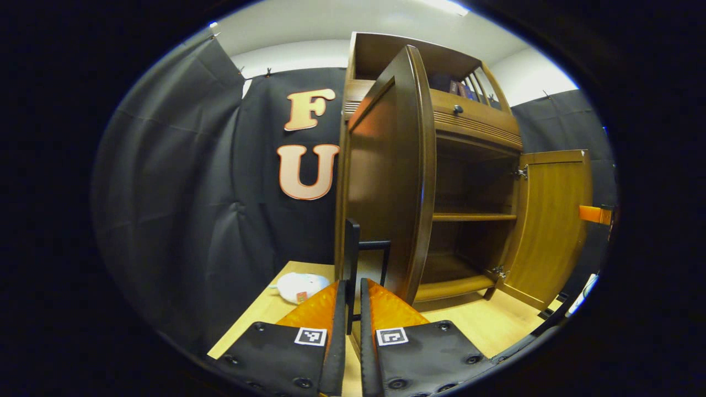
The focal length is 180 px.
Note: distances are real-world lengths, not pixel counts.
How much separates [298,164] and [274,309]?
2.389 ft

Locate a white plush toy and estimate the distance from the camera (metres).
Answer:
(300, 286), 0.511 metres

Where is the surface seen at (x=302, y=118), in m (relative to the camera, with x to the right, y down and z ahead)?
(-0.274, -0.511, 0.842)

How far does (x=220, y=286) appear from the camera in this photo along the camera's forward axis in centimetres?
62.3

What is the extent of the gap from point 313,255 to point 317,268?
106mm

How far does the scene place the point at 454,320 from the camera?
1.221 ft

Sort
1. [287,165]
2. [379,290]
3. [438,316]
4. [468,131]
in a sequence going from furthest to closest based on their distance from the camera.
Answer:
1. [287,165]
2. [438,316]
3. [468,131]
4. [379,290]

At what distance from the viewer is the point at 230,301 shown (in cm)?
64.7

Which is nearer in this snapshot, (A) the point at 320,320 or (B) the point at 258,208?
(A) the point at 320,320

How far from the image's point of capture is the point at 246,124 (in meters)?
0.848

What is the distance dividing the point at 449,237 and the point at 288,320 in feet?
2.831

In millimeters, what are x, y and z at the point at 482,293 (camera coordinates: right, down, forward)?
(521, 422, 465)

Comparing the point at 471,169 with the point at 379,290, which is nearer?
the point at 379,290

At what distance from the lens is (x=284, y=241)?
939 mm

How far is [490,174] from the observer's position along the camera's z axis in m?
0.533

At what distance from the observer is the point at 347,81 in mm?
365

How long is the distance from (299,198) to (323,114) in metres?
0.530

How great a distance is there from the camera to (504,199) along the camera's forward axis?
0.441 m
